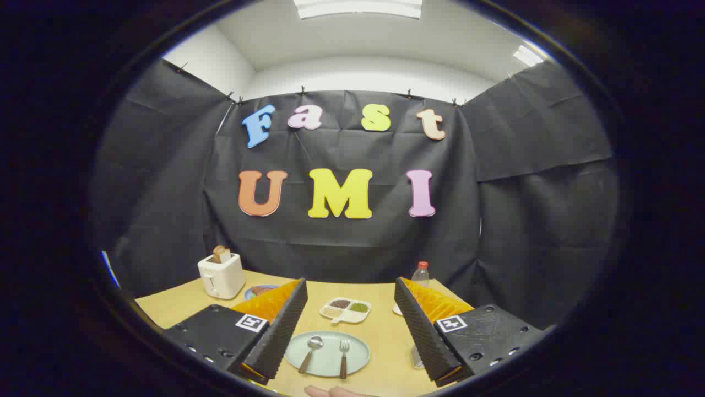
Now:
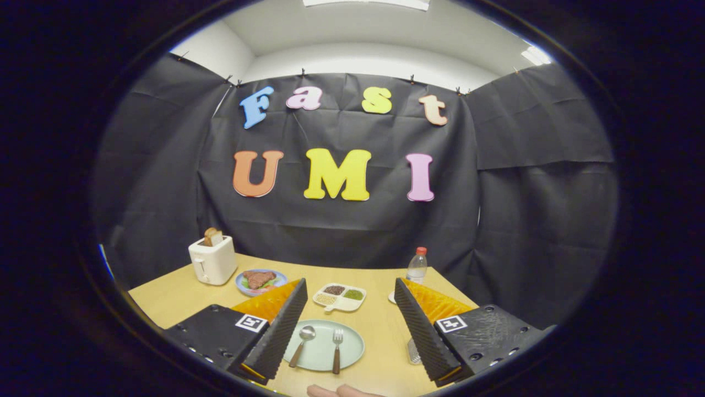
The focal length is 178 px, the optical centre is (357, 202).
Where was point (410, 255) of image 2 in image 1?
[412, 269]
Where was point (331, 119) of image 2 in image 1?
[332, 138]
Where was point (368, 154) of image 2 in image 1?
[369, 173]
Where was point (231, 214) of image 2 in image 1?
[237, 233]
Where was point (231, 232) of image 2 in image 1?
[238, 250]
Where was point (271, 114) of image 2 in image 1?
[273, 134]
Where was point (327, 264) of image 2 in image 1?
[333, 280]
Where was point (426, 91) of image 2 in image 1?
[423, 105]
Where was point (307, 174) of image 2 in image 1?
[310, 194]
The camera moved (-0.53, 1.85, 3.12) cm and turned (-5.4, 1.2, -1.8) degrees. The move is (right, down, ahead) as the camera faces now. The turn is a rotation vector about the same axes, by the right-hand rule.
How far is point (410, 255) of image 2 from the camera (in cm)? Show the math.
Match in image 1: (412, 269)
Lens distortion: too large to triangulate
Depth ≈ 96.8 cm
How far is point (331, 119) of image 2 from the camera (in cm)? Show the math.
Match in image 1: (332, 138)
Lens distortion: too large to triangulate
Depth ≈ 94.7 cm
